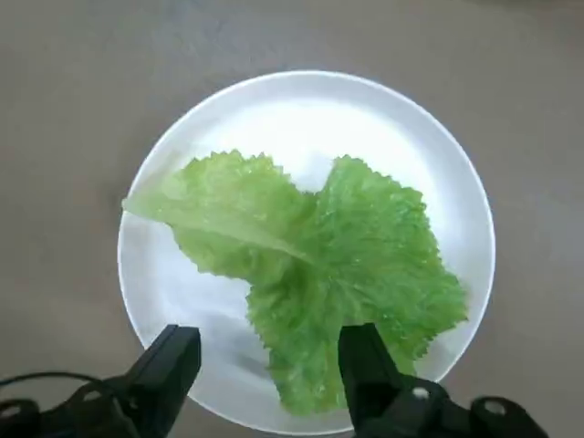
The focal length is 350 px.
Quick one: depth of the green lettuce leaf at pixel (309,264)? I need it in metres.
That's 0.175 m.

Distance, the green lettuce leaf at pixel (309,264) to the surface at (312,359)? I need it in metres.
I'd say 0.048 m.

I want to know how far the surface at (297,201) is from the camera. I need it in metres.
I'd estimate 0.178 m.

